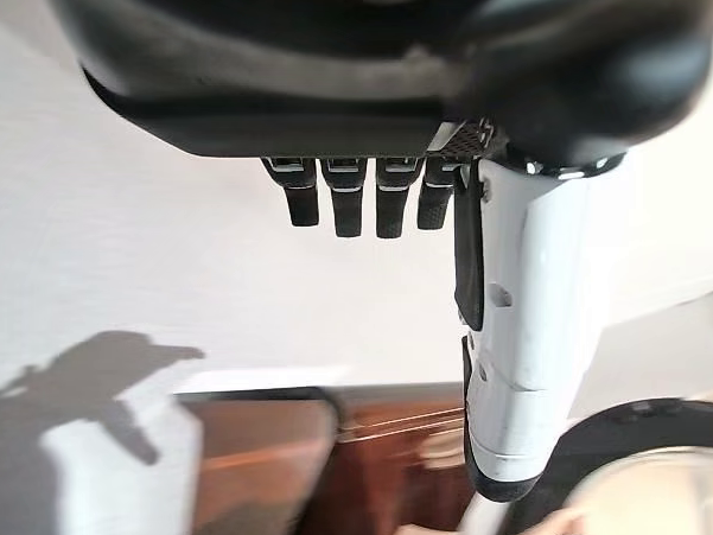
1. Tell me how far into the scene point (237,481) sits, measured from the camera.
476mm or so.
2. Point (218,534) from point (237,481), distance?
Straight line: 54mm.
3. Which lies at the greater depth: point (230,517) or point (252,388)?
My answer is point (252,388).
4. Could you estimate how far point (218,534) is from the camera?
I'd say 445mm.
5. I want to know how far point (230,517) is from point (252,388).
Approximately 146mm.
